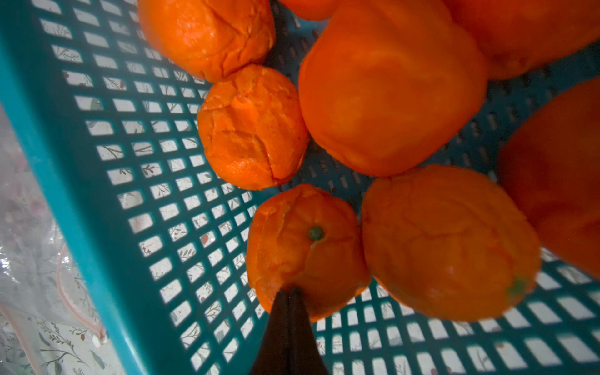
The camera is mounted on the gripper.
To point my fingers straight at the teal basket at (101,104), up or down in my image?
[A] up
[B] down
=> A
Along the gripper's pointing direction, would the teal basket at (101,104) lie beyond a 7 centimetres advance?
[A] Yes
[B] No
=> B
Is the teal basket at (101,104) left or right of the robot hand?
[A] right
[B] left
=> B
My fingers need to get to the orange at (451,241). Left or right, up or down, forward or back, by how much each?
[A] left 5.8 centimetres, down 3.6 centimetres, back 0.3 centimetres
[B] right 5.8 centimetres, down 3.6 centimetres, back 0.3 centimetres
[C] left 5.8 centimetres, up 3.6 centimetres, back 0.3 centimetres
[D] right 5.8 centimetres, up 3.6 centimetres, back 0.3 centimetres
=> D
